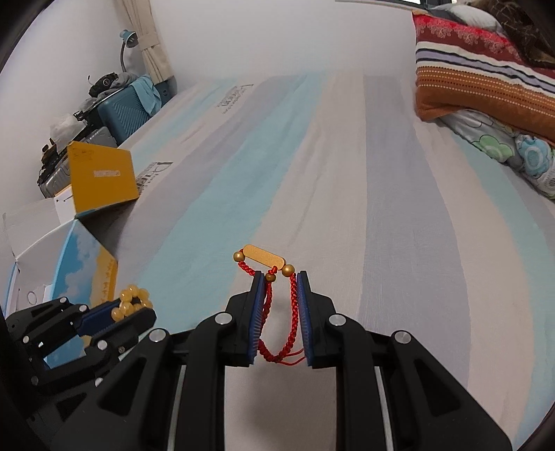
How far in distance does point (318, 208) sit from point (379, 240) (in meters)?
0.104

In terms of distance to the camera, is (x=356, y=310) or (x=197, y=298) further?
(x=197, y=298)

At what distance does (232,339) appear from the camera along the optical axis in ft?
0.230

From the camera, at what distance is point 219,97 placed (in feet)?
2.596

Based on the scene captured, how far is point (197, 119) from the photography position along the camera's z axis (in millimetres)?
698

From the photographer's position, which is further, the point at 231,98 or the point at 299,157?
the point at 231,98

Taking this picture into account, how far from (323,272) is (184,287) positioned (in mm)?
177

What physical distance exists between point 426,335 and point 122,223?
1.776 ft

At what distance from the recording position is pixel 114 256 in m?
0.308

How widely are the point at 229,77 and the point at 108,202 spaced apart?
0.978m

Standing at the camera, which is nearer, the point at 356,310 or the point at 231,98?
the point at 356,310

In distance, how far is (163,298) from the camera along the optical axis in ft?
0.808

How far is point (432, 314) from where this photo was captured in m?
0.181

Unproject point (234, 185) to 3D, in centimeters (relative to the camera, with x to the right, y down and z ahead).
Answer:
(-7.9, -7.5, 38.9)

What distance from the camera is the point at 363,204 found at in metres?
0.310

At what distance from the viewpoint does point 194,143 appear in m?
0.564

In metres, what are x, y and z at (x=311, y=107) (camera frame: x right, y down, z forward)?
(0.105, -0.369, 0.594)

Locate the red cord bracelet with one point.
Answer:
[274,305]
